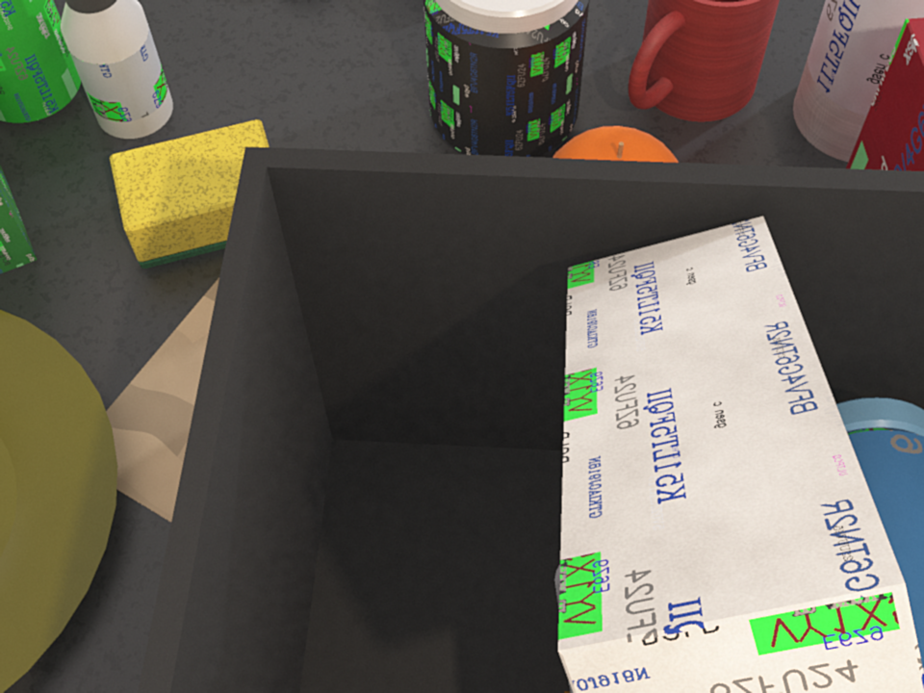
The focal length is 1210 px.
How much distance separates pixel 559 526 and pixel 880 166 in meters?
0.232

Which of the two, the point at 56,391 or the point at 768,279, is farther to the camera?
the point at 56,391

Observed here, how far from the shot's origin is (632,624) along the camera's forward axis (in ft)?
0.834

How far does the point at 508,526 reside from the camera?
0.592 meters

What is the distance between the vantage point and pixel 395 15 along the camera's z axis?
2.547 ft

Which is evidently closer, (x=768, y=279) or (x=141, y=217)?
(x=768, y=279)

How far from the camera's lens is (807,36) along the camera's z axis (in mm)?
761

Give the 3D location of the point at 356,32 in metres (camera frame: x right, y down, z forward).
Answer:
(-0.067, -0.199, 0.769)

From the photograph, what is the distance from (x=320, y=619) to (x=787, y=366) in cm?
31.2

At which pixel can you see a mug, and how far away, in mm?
(701, 56), 682 mm

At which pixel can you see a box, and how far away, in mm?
[715,488], 288 mm

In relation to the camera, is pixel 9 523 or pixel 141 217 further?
pixel 141 217

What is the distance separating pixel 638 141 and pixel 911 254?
0.669ft

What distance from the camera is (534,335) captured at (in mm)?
519

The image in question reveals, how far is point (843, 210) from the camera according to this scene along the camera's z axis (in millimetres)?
433

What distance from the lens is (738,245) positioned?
1.345 feet

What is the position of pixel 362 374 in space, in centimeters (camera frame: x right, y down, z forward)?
(-4.6, 1.3, 55.8)

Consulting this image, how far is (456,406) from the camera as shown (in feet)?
1.899

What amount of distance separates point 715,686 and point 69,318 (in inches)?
19.53
